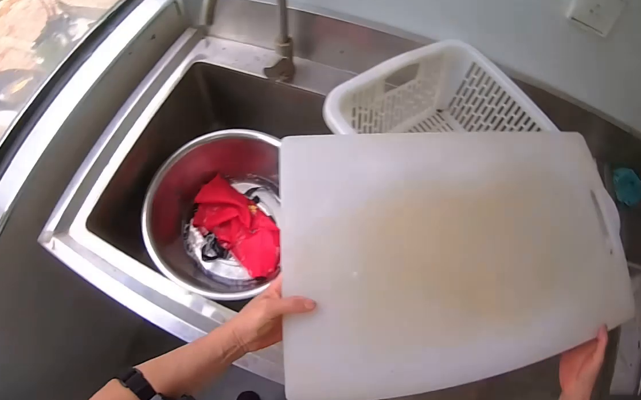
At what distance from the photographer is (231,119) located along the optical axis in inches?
38.82

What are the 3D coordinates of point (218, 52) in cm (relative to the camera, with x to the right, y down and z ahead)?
(-26.2, -37.6, 82.4)

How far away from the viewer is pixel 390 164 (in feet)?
1.581

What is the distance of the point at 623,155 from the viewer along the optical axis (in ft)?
2.429

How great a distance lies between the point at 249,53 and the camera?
32.20 inches

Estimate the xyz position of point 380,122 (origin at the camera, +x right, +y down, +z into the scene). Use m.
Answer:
(0.119, -0.151, 0.678)

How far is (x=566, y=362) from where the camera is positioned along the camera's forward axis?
0.415m

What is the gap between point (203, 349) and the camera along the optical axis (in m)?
0.365

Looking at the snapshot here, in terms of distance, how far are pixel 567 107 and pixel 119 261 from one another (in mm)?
983

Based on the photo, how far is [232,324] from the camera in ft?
1.257

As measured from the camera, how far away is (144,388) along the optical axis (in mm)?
301

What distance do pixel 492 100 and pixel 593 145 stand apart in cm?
34.3

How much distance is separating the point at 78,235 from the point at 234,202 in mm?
408

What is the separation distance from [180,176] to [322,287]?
52.8 cm

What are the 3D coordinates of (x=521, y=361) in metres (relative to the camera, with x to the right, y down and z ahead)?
(0.262, 0.221, 0.376)

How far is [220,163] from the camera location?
2.807 feet
